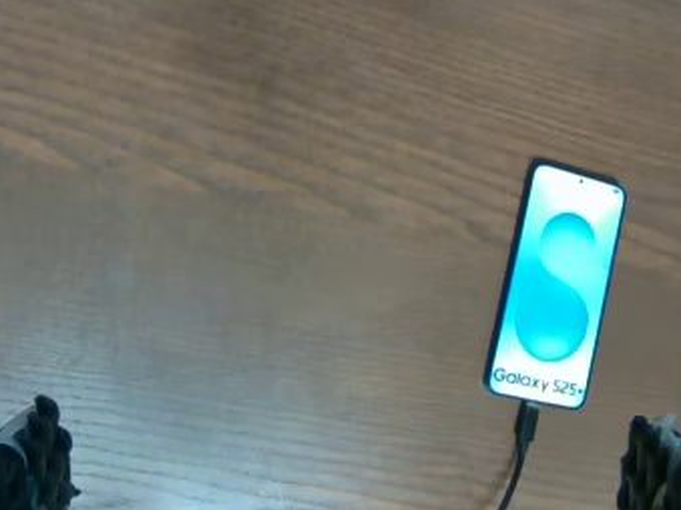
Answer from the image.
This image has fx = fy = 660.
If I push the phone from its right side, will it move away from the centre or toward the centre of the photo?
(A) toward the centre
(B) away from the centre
(A) toward the centre
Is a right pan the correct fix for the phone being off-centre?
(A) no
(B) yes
(B) yes
